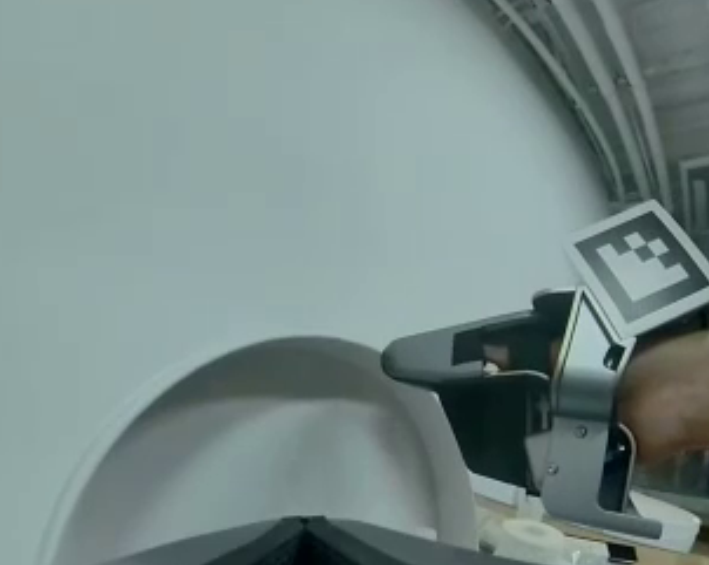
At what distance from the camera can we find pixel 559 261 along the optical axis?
1.543 metres

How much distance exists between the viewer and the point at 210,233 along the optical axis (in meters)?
0.489

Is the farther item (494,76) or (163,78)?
(494,76)

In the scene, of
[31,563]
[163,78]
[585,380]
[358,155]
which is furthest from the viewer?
[358,155]

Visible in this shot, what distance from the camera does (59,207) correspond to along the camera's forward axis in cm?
35.3

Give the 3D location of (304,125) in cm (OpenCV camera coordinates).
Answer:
(-8.6, -29.1, 64.0)

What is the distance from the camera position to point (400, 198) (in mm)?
796

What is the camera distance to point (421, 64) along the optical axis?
37.80 inches

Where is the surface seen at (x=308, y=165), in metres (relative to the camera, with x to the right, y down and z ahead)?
(-0.078, -0.212, 0.633)

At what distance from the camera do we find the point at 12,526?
0.241m

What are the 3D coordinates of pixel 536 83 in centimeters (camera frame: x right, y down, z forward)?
(94.8, -104.2, 172.0)

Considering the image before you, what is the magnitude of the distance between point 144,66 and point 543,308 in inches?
23.31

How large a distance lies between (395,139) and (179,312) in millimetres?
621

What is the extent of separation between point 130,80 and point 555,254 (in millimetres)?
1603

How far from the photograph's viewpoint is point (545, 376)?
173mm

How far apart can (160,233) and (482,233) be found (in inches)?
34.37

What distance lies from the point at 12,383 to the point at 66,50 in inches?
18.16

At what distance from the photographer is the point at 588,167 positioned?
2.235m

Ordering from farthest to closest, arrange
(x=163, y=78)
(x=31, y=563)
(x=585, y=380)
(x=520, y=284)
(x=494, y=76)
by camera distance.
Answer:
(x=494, y=76)
(x=520, y=284)
(x=163, y=78)
(x=31, y=563)
(x=585, y=380)

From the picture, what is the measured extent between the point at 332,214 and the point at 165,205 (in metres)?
0.298

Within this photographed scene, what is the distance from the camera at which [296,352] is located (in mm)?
253

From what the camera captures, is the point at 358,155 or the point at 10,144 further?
the point at 358,155

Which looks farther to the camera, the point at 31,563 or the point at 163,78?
the point at 163,78
